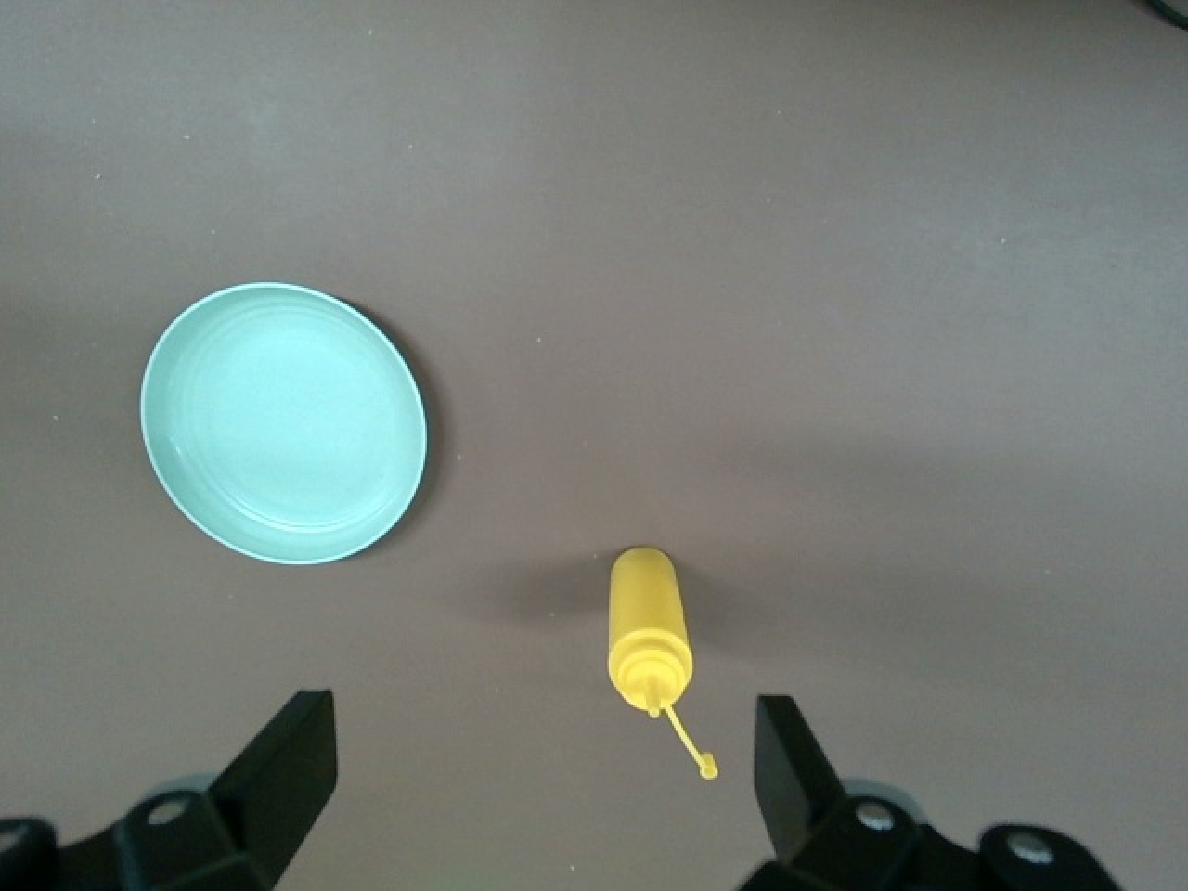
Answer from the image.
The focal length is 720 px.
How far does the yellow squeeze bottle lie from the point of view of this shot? 390 mm
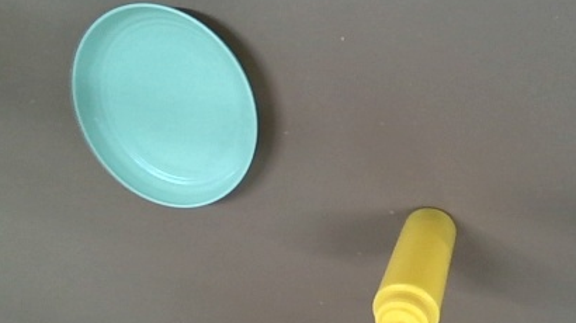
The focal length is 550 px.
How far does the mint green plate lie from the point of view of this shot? 528 mm
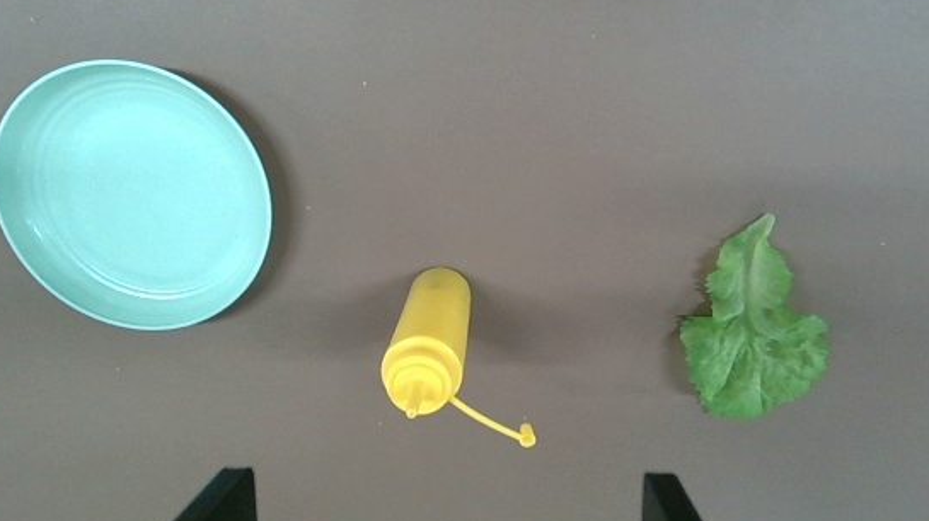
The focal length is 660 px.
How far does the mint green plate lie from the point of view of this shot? 487 mm
